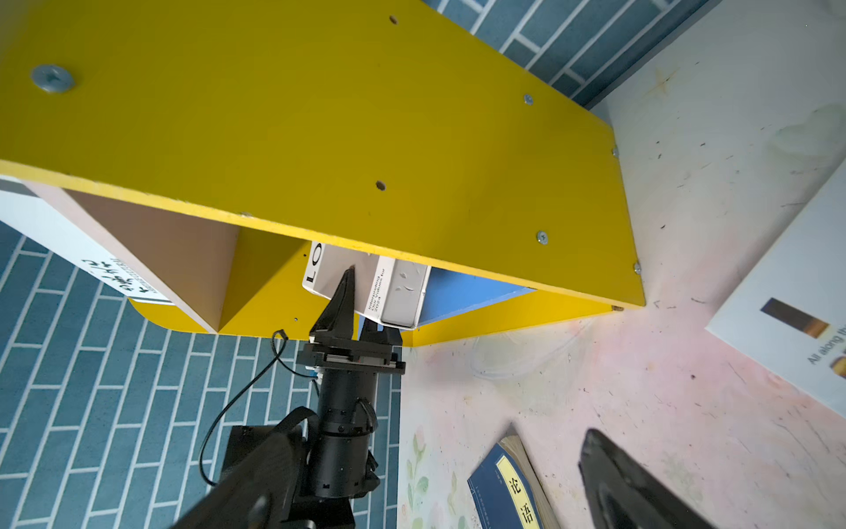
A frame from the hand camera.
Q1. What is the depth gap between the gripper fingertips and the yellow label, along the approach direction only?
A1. 6 in

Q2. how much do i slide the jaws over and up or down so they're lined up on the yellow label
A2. right by 4 in, then down by 12 in

